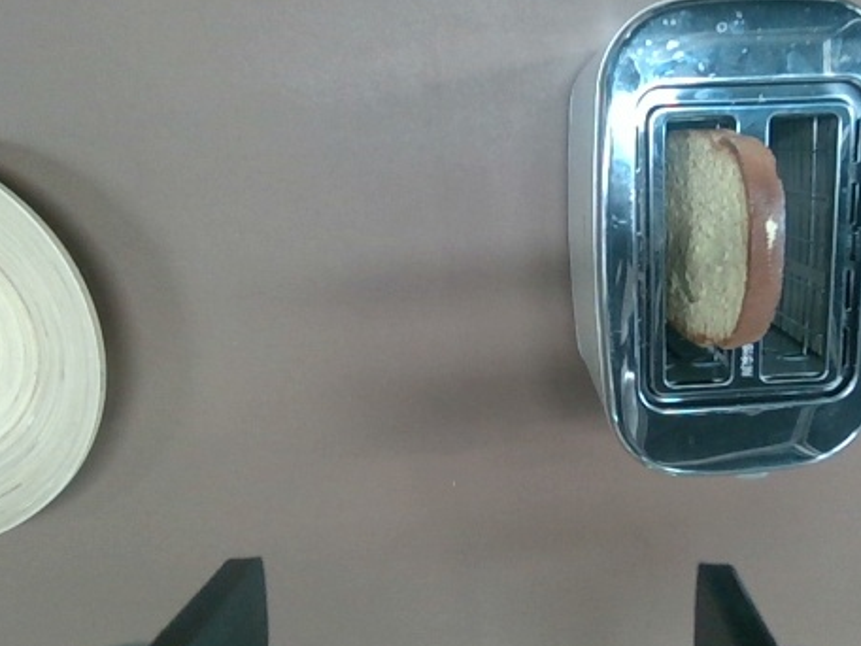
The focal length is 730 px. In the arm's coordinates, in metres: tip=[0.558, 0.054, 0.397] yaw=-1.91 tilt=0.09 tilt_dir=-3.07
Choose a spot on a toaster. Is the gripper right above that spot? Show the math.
Toaster: pixel (741, 48)
Where the gripper would land: (499, 290)
Error right in the picture ~ 0.121 m
Error up in the picture ~ 0.147 m
Picture right, in the arm's axes = (cos(yaw), sin(yaw)) = (cos(-1.91), sin(-1.91)) = (-0.333, -0.943)
Picture up, in the arm's axes = (-sin(yaw), cos(yaw)) = (0.943, -0.333)
Move = error right * picture right + error up * picture up = 0.121 * (-0.333, -0.943) + 0.147 * (0.943, -0.333) = (0.098, -0.163) m
New position = tip + move = (0.558, 0.054) + (0.098, -0.163) = (0.656, -0.109) m
Length of the move = sqrt(0.098**2 + (-0.163)**2) = 0.190 m
Lined up (within 0.02 m)? 0.190 >= 0.02, so no
